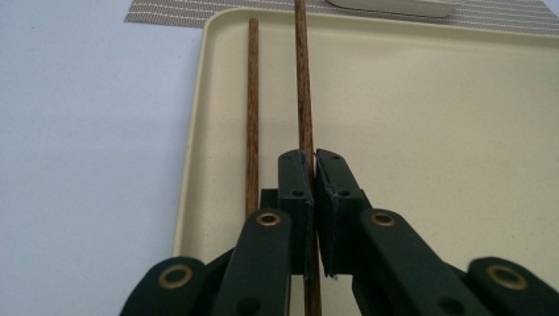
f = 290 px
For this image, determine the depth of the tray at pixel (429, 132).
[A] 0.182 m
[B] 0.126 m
[A] 0.182 m
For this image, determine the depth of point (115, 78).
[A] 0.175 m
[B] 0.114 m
[A] 0.175 m
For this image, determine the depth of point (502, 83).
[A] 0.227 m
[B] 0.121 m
[A] 0.227 m
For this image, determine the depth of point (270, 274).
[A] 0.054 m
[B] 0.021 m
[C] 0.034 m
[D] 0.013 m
[A] 0.054 m
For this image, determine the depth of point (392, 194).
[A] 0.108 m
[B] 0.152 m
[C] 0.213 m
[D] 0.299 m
[B] 0.152 m
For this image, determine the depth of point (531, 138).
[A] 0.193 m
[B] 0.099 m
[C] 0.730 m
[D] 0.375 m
[A] 0.193 m
